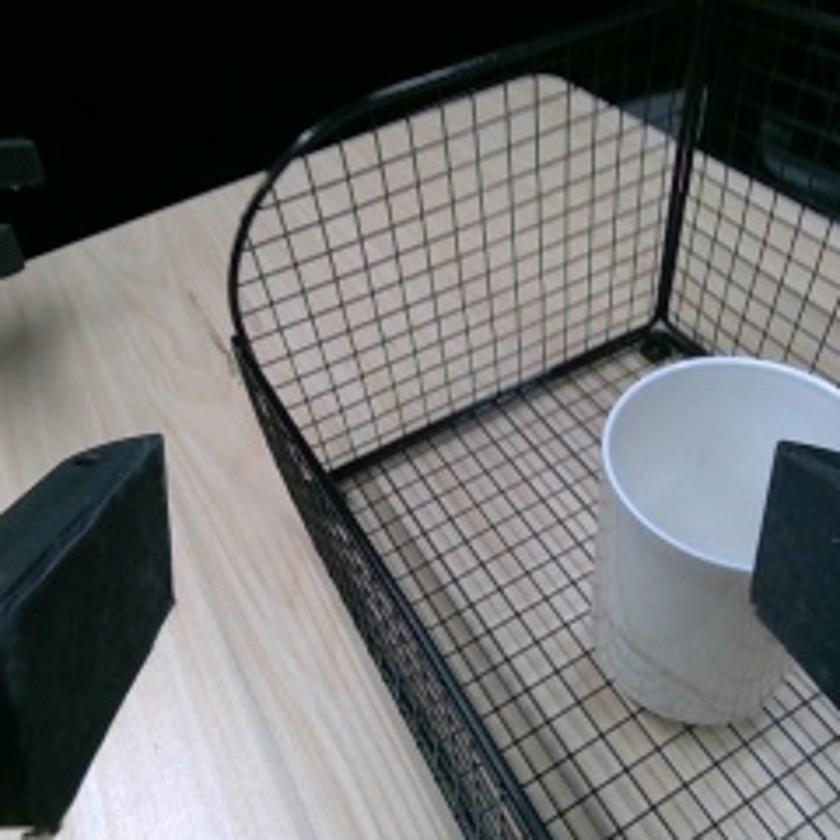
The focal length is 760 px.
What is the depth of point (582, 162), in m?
0.51
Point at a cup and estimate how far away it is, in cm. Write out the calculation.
Position in the image: (701, 526)
Edges: (612, 685), (799, 368)
Apparent span = √((799 - 612)² + (685 - 368)²) = 368 px
Actual span ≈ 11.9 cm
Depth = focal length × actual span / apparent span = 760 × 11.9 / 368 = 24.6 cm
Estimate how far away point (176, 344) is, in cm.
43.7
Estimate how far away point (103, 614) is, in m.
0.08
